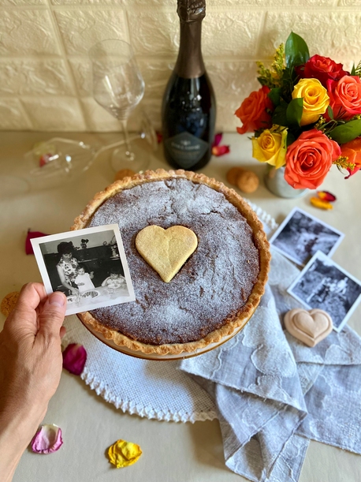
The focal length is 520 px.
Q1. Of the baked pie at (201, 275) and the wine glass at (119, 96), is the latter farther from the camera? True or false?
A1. true

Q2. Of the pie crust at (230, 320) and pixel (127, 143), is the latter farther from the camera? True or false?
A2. true

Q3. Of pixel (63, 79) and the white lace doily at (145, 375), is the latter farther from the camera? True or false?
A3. false

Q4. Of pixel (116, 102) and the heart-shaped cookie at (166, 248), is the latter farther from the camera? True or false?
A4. false

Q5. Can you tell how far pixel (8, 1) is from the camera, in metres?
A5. 0.679

